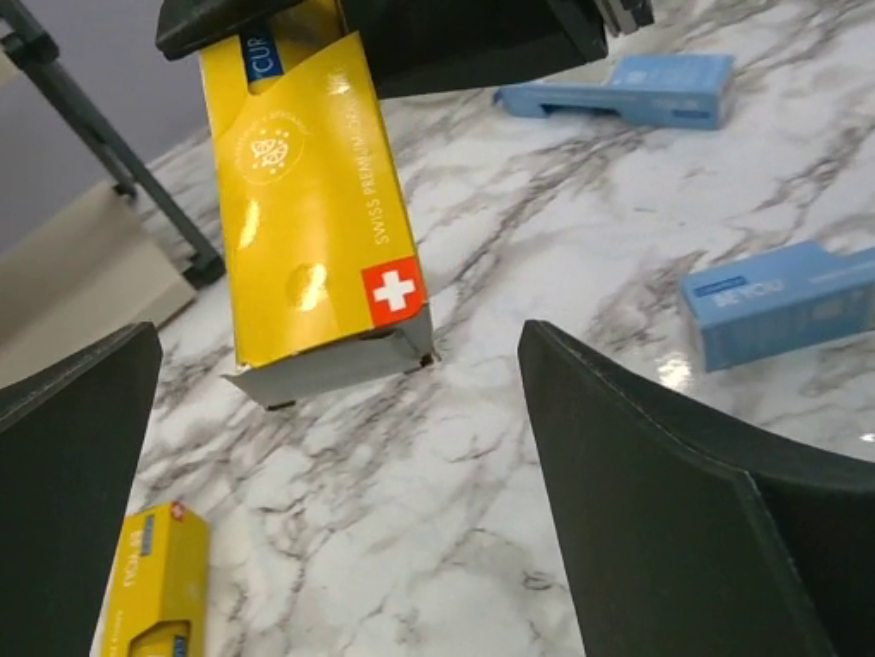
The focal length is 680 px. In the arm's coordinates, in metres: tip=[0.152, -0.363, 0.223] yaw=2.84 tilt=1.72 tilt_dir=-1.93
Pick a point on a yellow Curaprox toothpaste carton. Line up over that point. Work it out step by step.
Yellow Curaprox toothpaste carton: at (329, 294)
Going straight down, the gripper lands at: (333, 337)
Error right in the image: about 0.012 m
Error up in the image: about -0.018 m (measured in the arm's xy plane; from this camera angle, the point appears above the landing spot)
Image right, in the arm's axes = (cos(yaw), sin(yaw)) = (cos(2.84), sin(2.84)) = (-0.955, 0.297)
Image up, in the arm's axes = (-sin(yaw), cos(yaw)) = (-0.297, -0.955)
Move = error right * image right + error up * image up = 0.012 * (-0.955, 0.297) + (-0.018) * (-0.297, -0.955) = (-0.006, 0.021) m
Goal = tip + move = (0.152, -0.363) + (-0.006, 0.021) = (0.146, -0.342) m
Length of the move = sqrt((-0.006)^2 + 0.021^2) = 0.022 m
Lined up before the move (within 0.02 m)? 0.022 >= 0.02, so no
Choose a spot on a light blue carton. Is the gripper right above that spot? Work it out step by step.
Light blue carton: at (795, 296)
Going straight down, the gripper lands at: (333, 337)
Error right in the image: about 0.148 m
Error up in the image: about 0.111 m
Image right, in the arm's axes = (cos(yaw), sin(yaw)) = (cos(2.84), sin(2.84)) = (-0.955, 0.297)
Image up, in the arm's axes = (-sin(yaw), cos(yaw)) = (-0.297, -0.955)
Move = error right * image right + error up * image up = 0.148 * (-0.955, 0.297) + 0.111 * (-0.297, -0.955) = (-0.174, -0.062) m
Goal = tip + move = (0.152, -0.363) + (-0.174, -0.062) = (-0.022, -0.425) m
Length of the move = sqrt((-0.174)^2 + (-0.062)^2) = 0.185 m
Lined up (within 0.02 m)? 0.185 >= 0.02, so no
